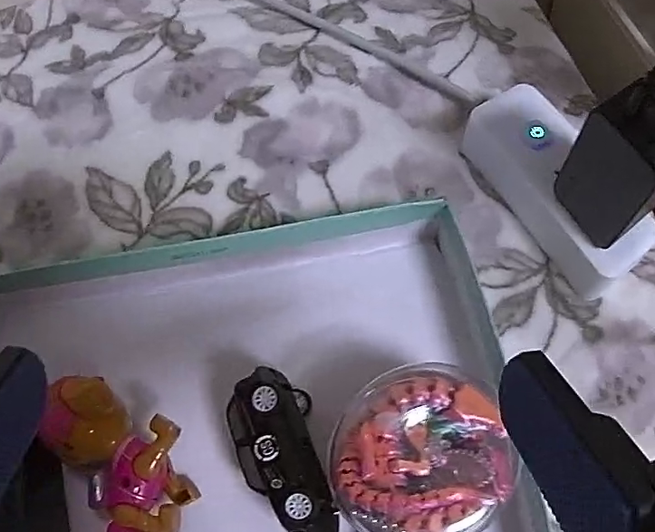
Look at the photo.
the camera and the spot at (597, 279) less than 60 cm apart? Yes.
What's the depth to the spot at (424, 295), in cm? Maybe 26.1 cm.
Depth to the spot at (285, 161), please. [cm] About 29.6 cm.
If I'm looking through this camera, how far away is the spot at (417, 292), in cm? It's 26.2 cm away.
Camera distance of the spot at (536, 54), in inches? Looks like 13.3 in.
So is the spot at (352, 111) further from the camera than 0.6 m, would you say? No.
